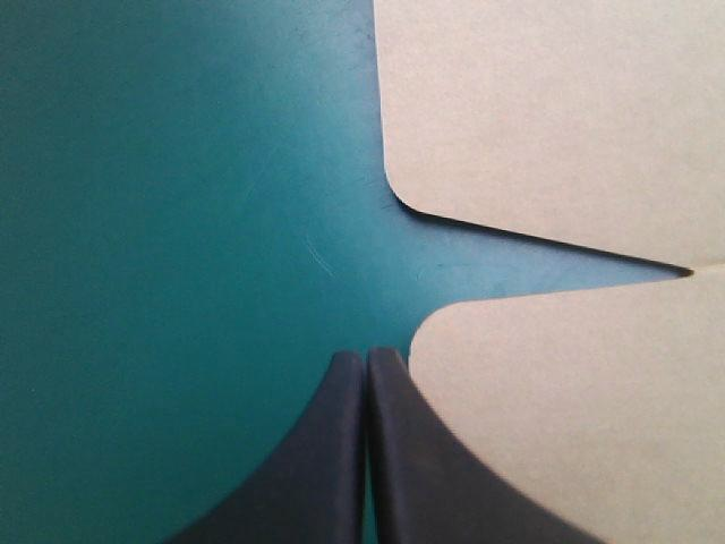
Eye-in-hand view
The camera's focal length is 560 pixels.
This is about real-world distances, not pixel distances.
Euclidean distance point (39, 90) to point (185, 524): 0.178 metres
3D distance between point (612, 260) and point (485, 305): 0.043 metres
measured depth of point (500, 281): 0.187 metres
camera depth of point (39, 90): 0.231 metres
